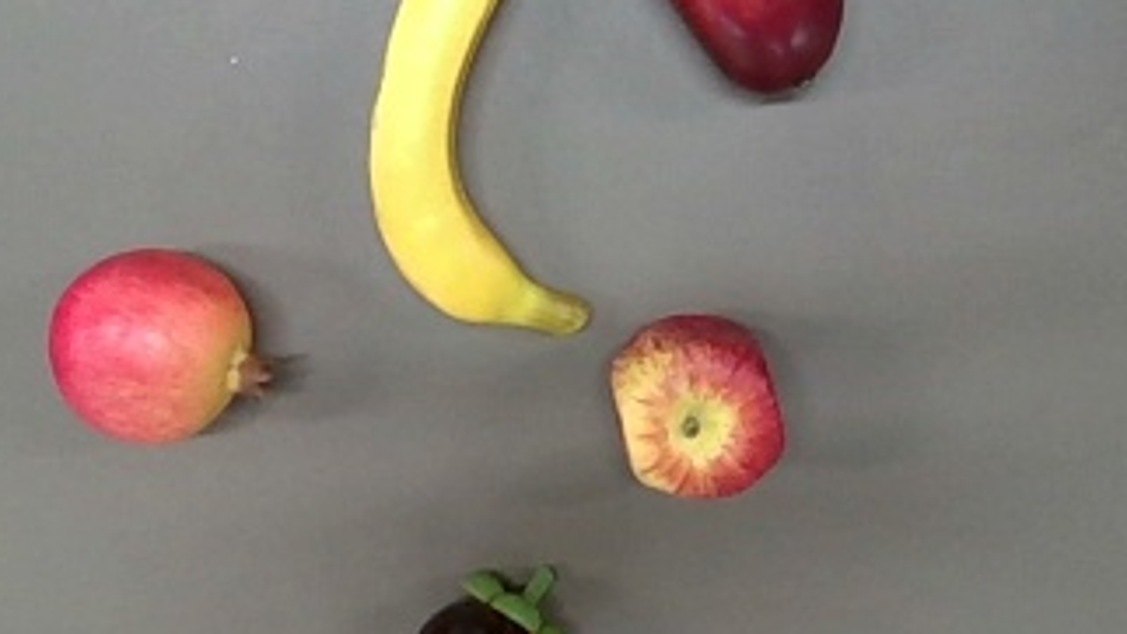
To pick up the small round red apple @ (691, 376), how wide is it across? approx. 61mm
